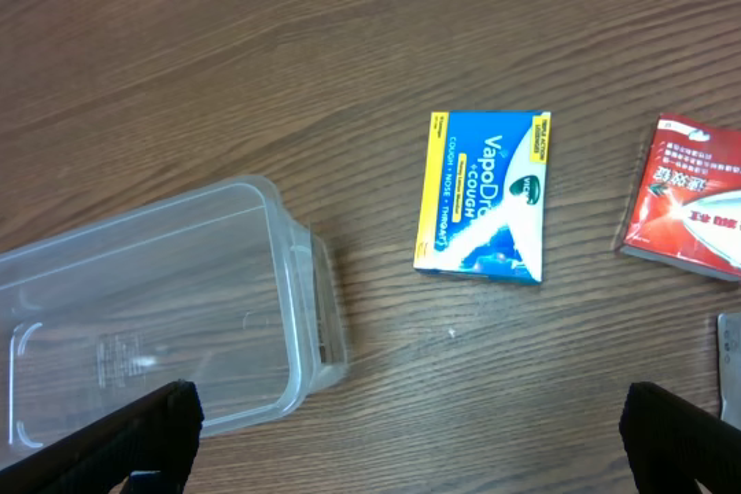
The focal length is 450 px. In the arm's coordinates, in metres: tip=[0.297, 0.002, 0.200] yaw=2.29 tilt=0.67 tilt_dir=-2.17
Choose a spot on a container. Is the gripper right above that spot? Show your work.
Container: pixel (179, 292)
Where the gripper would land: (468, 365)
Gap right in the picture ≈ -0.230 m
Gap up in the picture ≈ 0.053 m
Picture right, in the arm's axes = (cos(yaw), sin(yaw)) = (cos(2.29), sin(2.29)) = (-0.659, 0.752)
Picture up, in the arm's axes = (-sin(yaw), cos(yaw)) = (-0.752, -0.659)
Move = gap right × picture right + gap up × picture up = -0.230 × (-0.659, 0.752) + 0.053 × (-0.752, -0.659) = (0.112, -0.208) m
New position = tip + move = (0.297, 0.002) + (0.112, -0.208) = (0.409, -0.206) m
Distance to move = √(0.112² + (-0.208)²) = 0.236 m
Lined up (within 0.02 m)? 0.236 ≥ 0.02, so no
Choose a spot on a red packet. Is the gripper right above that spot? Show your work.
Red packet: pixel (703, 205)
Where the gripper would land: (468, 365)
Gap right in the picture ≈ 0.140 m
Gap up in the picture ≈ 0.094 m
Picture right, in the arm's axes = (cos(yaw), sin(yaw)) = (cos(2.29), sin(2.29)) = (-0.659, 0.752)
Picture up, in the arm's axes = (-sin(yaw), cos(yaw)) = (-0.752, -0.659)
Move = gap right × picture right + gap up × picture up = 0.140 × (-0.659, 0.752) + 0.094 × (-0.752, -0.659) = (-0.163, 0.043) m
New position = tip + move = (0.297, 0.002) + (-0.163, 0.043) = (0.134, 0.045) m
Distance to move = √((-0.163)² + 0.043²) = 0.169 m
Lined up (within 0.02 m)? 0.169 ≥ 0.02, so no
